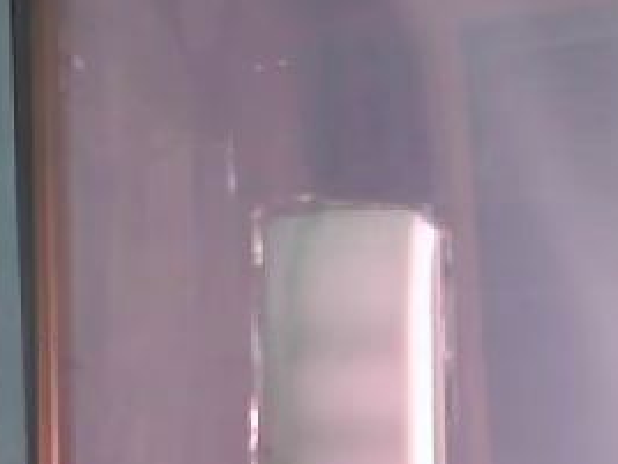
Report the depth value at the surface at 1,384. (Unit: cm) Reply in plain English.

The surface at 1,384 has a depth from the camera of 31.5 cm.

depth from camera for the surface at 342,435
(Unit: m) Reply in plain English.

The surface at 342,435 has a depth from the camera of 0.102 m.

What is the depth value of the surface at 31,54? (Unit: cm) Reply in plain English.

From where the picture was taken, the surface at 31,54 is about 32.4 cm away.

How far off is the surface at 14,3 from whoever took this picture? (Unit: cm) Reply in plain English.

The surface at 14,3 is at a depth of 33.2 cm.

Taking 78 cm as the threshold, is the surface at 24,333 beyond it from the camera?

no

